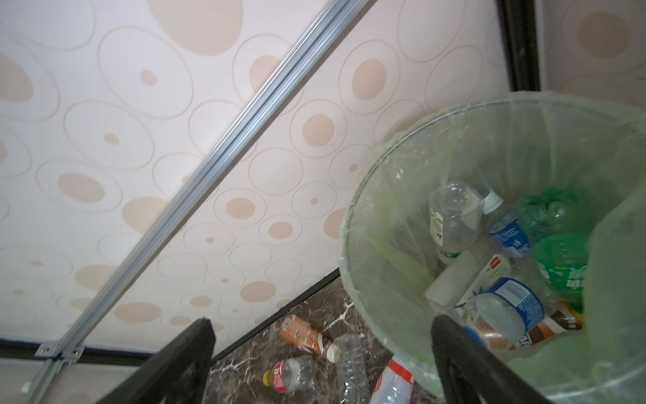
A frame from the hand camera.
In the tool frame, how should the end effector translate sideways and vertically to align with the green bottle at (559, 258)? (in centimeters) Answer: 26.7 right, 8.0 down
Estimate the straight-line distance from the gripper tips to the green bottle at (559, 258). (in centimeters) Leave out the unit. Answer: 30.8
